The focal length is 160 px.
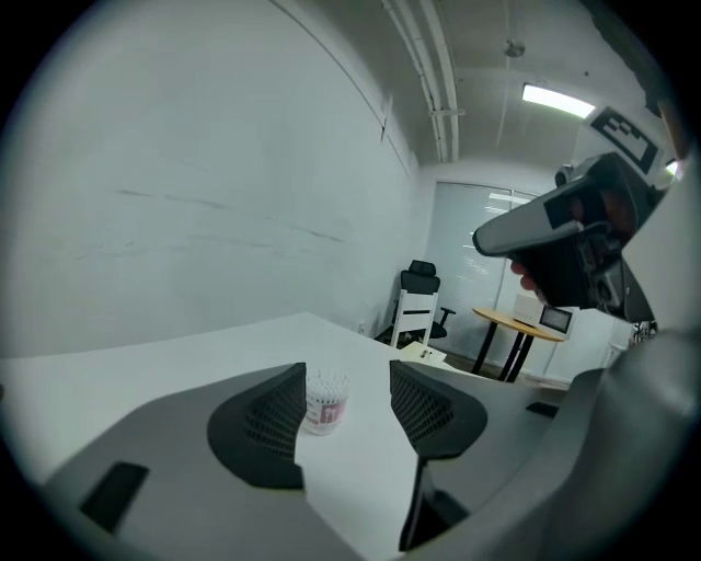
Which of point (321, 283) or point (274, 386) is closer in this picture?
point (274, 386)

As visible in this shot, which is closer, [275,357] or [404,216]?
[275,357]

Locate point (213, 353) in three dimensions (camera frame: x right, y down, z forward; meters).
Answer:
(-0.260, 0.134, 0.248)

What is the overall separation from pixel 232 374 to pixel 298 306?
577 mm

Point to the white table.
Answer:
(165, 367)

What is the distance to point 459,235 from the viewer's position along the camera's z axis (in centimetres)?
194.4

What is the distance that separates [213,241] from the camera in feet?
1.378

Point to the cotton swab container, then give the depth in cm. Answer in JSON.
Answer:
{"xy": [325, 401], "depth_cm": 14.4}

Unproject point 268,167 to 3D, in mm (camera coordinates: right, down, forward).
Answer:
(-299, -426, 502)

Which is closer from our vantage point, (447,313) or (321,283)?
(321,283)

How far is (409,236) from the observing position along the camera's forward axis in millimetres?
2144

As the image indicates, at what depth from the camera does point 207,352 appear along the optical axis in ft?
0.803

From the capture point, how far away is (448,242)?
2.023 metres

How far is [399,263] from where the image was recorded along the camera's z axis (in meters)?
2.022

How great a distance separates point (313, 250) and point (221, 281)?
44.3cm

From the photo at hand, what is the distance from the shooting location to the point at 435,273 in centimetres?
193.6

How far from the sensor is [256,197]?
504 mm

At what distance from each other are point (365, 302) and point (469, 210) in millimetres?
1897

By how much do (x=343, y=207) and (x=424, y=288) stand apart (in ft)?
4.866
